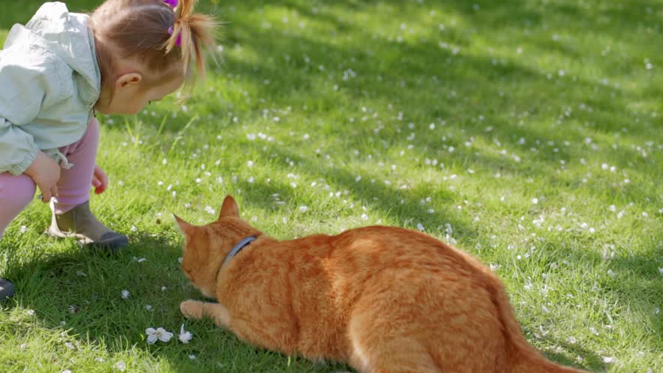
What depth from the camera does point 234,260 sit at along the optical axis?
3.34 metres

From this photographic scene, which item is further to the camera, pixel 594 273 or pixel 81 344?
pixel 594 273

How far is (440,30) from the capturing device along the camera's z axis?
324 inches

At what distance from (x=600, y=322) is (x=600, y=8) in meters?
6.66

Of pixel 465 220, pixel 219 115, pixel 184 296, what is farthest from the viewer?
pixel 219 115

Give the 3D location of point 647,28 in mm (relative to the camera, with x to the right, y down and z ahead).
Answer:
(3712, -1856, 8574)

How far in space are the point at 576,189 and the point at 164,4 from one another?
317 centimetres

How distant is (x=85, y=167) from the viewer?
12.4 ft

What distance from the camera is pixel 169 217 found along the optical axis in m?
4.26

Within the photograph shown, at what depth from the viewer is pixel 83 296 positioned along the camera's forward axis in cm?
350

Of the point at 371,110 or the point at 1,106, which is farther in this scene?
the point at 371,110

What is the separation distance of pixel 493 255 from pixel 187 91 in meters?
1.97

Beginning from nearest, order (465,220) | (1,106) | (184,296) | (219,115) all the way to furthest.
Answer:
(1,106)
(184,296)
(465,220)
(219,115)

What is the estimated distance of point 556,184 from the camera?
201 inches

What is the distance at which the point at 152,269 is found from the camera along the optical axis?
371cm

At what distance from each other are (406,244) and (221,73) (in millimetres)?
3979

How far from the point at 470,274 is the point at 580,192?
2.37 metres

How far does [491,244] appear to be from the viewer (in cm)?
423

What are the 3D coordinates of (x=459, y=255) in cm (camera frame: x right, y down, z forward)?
(56, 30, 311)

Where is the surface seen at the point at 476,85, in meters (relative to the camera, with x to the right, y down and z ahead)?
(1.42, -0.99, 7.00)

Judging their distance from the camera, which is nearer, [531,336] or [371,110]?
[531,336]

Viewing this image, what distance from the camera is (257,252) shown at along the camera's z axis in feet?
10.9

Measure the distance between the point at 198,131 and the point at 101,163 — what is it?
2.93ft
